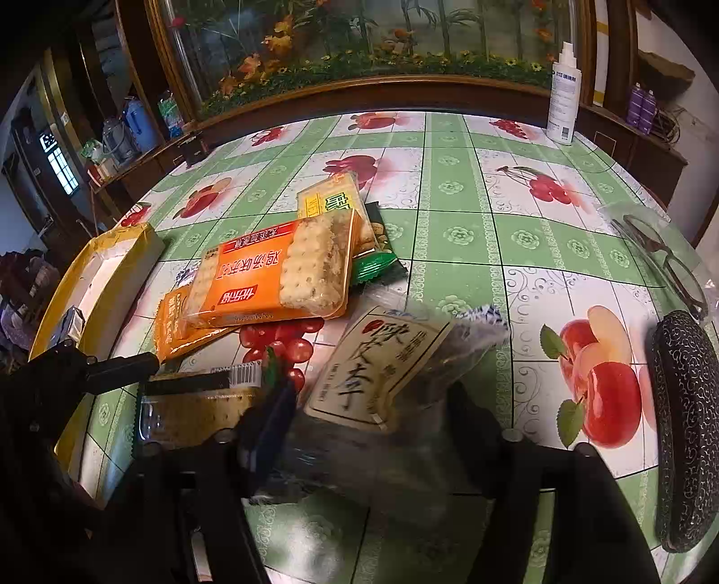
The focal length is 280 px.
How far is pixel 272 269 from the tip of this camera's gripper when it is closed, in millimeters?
74

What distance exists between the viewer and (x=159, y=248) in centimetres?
23.2

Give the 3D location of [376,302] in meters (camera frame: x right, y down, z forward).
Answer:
(0.006, -0.004, 0.161)

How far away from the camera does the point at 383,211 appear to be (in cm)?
21.4

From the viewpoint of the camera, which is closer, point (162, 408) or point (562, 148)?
point (162, 408)

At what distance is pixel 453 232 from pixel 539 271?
0.223ft

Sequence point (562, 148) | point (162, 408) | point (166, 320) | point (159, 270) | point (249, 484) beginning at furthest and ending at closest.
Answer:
1. point (562, 148)
2. point (159, 270)
3. point (166, 320)
4. point (162, 408)
5. point (249, 484)

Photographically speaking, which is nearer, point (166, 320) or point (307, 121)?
point (166, 320)

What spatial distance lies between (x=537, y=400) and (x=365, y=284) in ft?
0.390

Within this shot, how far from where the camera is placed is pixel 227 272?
14.4 cm

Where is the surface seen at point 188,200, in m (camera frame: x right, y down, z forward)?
(-0.251, -0.154, 0.310)

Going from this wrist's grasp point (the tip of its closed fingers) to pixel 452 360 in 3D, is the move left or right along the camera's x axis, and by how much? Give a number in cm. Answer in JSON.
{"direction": "right", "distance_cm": 4.1}

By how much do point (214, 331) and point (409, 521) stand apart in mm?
151

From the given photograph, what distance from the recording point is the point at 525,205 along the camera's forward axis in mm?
198

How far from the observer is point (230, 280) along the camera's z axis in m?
0.138

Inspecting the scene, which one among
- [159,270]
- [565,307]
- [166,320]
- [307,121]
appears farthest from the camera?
[307,121]

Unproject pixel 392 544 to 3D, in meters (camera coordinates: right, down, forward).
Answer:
(0.011, 0.101, 0.087)

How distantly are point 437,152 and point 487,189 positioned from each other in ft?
0.297

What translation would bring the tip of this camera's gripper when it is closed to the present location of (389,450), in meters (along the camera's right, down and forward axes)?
(0.009, 0.027, -0.016)

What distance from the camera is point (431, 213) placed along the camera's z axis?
0.205 meters

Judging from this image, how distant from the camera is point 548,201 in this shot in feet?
0.660

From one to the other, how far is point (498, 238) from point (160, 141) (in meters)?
1.683

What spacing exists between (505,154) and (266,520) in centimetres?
38.7

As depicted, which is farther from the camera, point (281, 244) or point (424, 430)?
point (281, 244)

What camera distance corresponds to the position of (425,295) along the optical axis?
0.160 m

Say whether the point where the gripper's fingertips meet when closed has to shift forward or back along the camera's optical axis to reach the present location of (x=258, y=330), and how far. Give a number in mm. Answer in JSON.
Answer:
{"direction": "forward", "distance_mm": 31}

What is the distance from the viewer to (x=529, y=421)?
108mm
